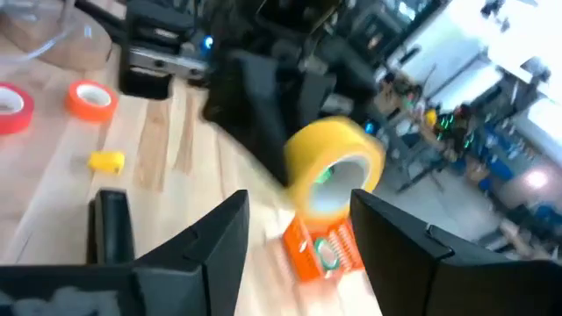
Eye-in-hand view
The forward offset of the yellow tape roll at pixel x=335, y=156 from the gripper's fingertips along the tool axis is 4 centimetres.
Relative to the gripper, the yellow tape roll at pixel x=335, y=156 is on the right.
